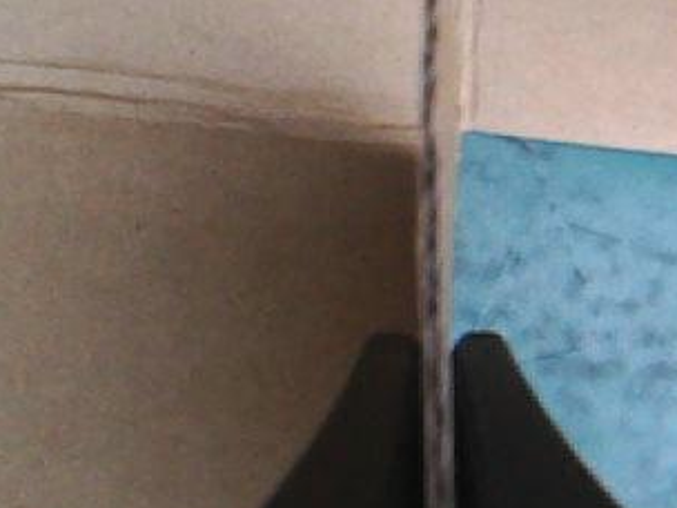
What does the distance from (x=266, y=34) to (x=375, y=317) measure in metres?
0.047

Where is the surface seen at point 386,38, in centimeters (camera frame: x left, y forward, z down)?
(-0.7, 17.2, -3.4)

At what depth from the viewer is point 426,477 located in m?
0.107

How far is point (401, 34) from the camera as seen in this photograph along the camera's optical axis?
173 mm

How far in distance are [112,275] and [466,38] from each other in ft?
0.215

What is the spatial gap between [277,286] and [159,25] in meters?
0.044

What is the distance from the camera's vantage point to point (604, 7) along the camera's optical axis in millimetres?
174

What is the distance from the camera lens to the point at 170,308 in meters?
0.169

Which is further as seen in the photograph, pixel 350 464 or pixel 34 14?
pixel 34 14

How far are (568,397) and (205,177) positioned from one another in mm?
67

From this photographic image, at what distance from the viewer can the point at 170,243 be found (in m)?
0.169

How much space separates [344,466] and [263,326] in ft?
0.261

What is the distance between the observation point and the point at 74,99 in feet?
0.548

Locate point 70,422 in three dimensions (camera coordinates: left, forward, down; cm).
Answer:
(3.9, 16.8, 2.4)

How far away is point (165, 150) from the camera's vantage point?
16.9 centimetres

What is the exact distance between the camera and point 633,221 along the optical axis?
0.576 feet

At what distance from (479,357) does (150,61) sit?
0.081 meters

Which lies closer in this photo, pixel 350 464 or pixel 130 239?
pixel 350 464

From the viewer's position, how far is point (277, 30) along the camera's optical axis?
17.0cm

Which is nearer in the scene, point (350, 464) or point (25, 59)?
point (350, 464)

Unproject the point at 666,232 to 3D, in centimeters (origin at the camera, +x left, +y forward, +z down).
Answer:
(-5.3, 17.6, -0.3)
